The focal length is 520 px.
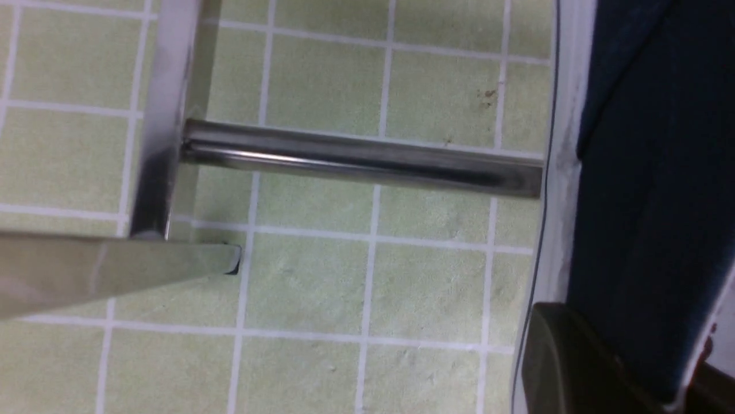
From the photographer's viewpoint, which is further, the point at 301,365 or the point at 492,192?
the point at 301,365

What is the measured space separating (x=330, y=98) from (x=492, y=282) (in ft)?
0.325

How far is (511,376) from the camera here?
0.205 meters

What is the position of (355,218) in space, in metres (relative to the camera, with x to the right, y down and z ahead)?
(-0.006, 0.002, 0.206)

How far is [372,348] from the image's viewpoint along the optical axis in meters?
0.202

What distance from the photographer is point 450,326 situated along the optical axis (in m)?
0.206

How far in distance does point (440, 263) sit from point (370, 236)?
0.030 m

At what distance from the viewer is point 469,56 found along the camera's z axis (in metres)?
0.216

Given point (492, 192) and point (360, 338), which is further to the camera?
point (360, 338)

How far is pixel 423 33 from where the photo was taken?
0.705 ft

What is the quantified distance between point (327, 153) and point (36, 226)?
0.435ft

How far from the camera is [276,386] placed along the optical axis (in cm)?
19.8

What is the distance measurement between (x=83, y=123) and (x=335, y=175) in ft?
0.402

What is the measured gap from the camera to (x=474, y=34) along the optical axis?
0.712 ft

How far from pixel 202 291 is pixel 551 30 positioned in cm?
17.8

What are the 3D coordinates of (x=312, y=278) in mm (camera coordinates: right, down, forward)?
(-23, 25, 203)

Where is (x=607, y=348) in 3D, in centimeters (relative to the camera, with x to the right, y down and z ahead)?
(4.4, 2.5, 9.6)

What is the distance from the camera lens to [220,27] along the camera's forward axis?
207mm

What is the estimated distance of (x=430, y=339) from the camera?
205 millimetres

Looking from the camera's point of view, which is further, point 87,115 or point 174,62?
point 87,115

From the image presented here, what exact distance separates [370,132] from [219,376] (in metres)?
0.111
